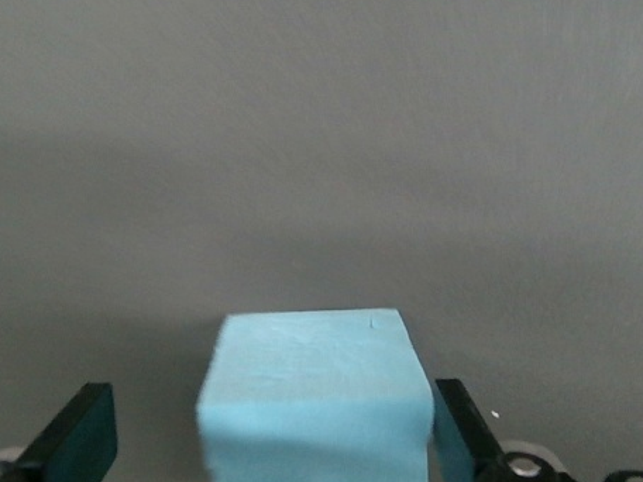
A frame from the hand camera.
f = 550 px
(1) What depth does the camera see the point at (37, 199) at? Tell me briefly.
Solution: 19.2 cm, roughly.
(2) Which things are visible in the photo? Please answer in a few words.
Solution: A block, gripper fingers and a plain surface.
(3) How far does the camera sit from the point at (497, 481)? Answer in a sentence.
Solution: That's 10.6 cm.
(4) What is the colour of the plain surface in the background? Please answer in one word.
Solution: Grey
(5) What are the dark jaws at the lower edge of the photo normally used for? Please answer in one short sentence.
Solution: They are normally used for grasping and holding objects.
